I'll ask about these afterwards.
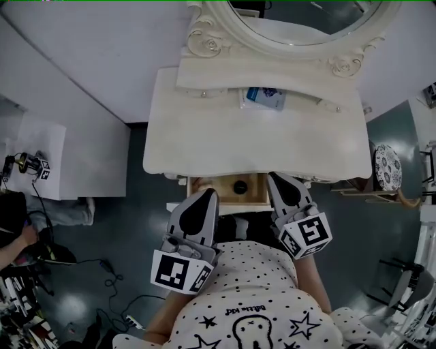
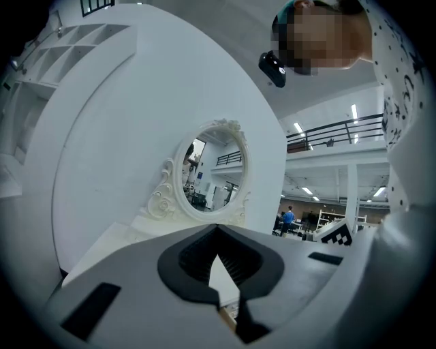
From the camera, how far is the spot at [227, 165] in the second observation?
0.726 meters
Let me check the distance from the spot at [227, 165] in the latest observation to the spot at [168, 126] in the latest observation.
0.455 meters
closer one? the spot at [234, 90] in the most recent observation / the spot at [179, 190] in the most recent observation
The spot at [179, 190] in the most recent observation
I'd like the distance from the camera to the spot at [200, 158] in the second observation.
0.623 meters
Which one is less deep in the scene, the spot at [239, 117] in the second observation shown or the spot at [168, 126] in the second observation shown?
The spot at [168, 126] in the second observation shown
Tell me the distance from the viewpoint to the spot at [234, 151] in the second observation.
0.756 meters
